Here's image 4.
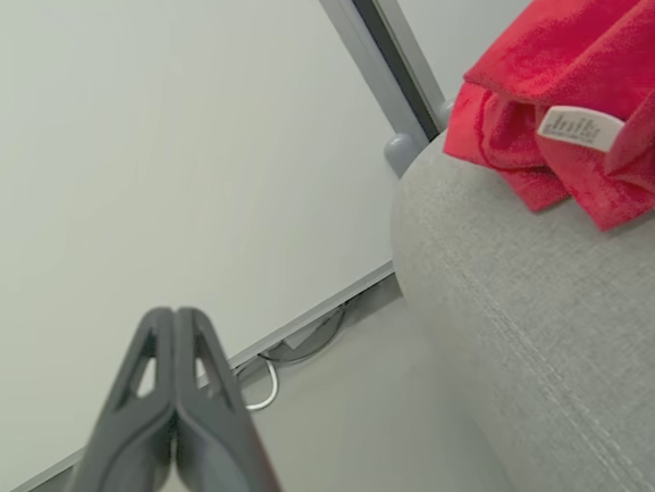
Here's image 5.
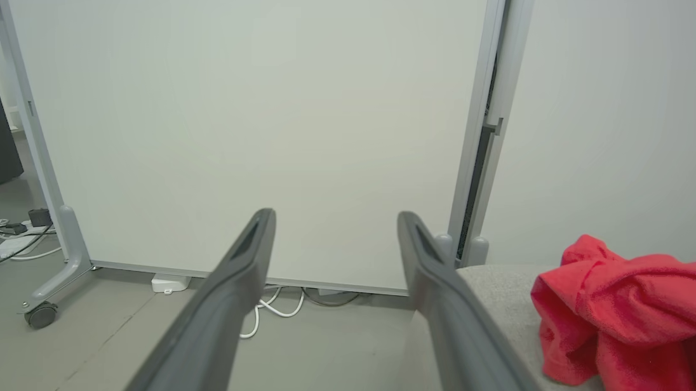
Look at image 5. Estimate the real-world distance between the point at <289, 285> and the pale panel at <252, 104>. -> The point at <289, 285> and the pale panel at <252, 104> are 45.4 cm apart.
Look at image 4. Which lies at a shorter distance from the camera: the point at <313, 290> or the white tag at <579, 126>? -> Weighing the point at <313, 290> against the white tag at <579, 126> for camera distance, the nearer is the white tag at <579, 126>.
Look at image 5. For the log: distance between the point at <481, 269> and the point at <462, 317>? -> The distance from the point at <481, 269> to the point at <462, 317> is 38.6 cm.
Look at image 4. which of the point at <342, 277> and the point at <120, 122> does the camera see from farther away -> Measured from the camera, the farther of the point at <342, 277> and the point at <120, 122> is the point at <342, 277>.
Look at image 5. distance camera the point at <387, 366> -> The point at <387, 366> has a depth from the camera of 65.5 cm.
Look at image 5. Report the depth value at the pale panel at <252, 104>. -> The distance from the camera to the pale panel at <252, 104> is 63.6 cm.
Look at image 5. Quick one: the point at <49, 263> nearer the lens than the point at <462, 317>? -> Nope.
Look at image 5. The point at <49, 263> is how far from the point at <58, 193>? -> The vector from the point at <58, 193> to the point at <49, 263> has a length of 35.2 cm.
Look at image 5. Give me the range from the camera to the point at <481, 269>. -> From the lens, the point at <481, 269> is about 41.7 cm away.
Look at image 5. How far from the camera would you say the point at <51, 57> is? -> From where the picture was taken, the point at <51, 57> is about 63.1 cm away.
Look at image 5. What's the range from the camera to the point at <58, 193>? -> Relative to the camera, the point at <58, 193> sits at a depth of 75.9 cm.
